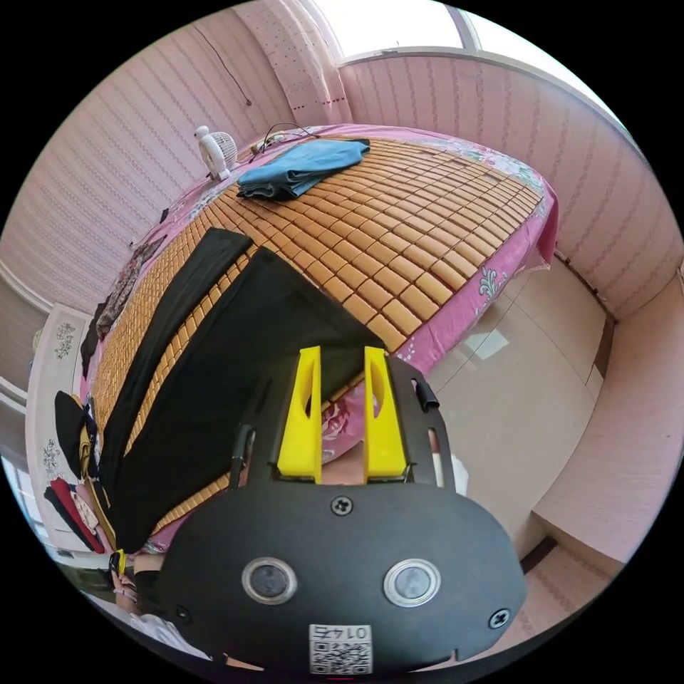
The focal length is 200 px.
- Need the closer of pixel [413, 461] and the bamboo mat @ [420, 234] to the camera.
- Pixel [413, 461] is in front.
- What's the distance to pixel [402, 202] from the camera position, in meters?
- The depth is 0.225 m.
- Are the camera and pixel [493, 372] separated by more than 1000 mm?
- Nope.
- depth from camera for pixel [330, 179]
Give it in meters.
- Estimated at 0.296 m.
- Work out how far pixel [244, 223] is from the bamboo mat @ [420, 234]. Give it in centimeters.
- The distance is about 33.5 cm.
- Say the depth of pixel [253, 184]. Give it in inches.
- The depth is 12.5 in.
